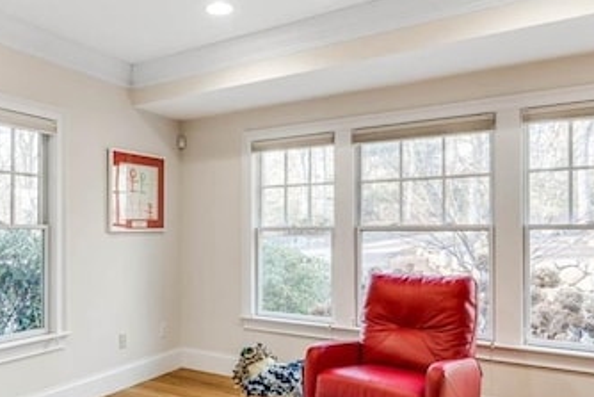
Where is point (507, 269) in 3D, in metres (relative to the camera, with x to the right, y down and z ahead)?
(1.27, 0.46, 3.49)

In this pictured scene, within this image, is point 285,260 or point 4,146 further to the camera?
point 285,260

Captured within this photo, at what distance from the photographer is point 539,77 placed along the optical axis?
347 cm

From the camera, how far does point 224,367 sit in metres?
4.26

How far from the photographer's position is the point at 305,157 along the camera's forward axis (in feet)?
13.8

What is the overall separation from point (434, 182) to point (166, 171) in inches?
84.4

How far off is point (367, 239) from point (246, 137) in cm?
130

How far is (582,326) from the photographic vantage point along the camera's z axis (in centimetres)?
337

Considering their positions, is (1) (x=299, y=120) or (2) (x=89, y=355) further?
(1) (x=299, y=120)

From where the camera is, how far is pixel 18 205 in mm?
3063

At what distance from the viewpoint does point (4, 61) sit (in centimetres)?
294

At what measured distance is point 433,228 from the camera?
371 centimetres

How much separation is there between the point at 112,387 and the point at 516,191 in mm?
3083

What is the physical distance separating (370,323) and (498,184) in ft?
3.99

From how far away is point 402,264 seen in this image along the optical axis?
3.82 meters

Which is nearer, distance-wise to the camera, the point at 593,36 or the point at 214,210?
the point at 593,36

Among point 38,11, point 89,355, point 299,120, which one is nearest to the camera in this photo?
point 38,11

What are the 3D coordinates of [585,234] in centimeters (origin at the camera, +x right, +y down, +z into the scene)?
(166, 23, 340)

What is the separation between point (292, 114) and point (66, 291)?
2.18 m

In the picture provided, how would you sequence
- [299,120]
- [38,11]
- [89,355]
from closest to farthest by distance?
1. [38,11]
2. [89,355]
3. [299,120]

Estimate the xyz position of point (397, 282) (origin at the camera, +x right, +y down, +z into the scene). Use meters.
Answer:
(0.57, 0.51, 3.19)

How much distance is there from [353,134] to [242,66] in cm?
96

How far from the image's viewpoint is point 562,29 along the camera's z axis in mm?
2918
